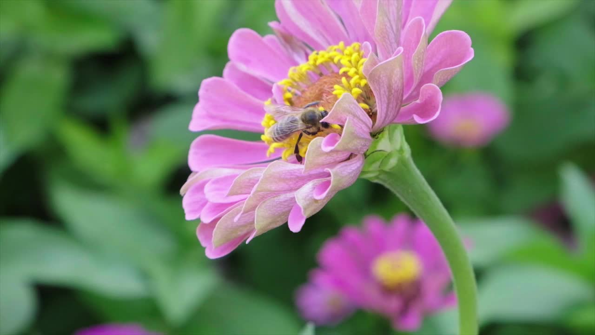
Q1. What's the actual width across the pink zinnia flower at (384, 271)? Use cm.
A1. 4.6

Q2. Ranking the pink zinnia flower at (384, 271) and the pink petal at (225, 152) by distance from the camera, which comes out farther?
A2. pink zinnia flower

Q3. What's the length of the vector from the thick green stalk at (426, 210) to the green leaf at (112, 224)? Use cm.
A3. 17.5

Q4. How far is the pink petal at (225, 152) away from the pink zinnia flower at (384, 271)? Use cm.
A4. 12.5

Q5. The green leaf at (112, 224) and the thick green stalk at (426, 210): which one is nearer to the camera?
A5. thick green stalk

